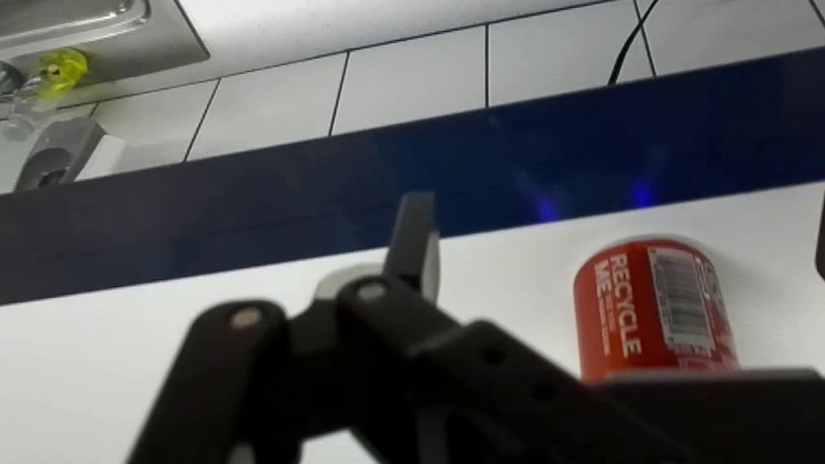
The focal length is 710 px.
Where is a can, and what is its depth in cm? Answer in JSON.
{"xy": [655, 304], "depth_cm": 24.6}
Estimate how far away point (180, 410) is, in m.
0.087
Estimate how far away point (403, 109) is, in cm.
90.2
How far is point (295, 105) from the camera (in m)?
0.956
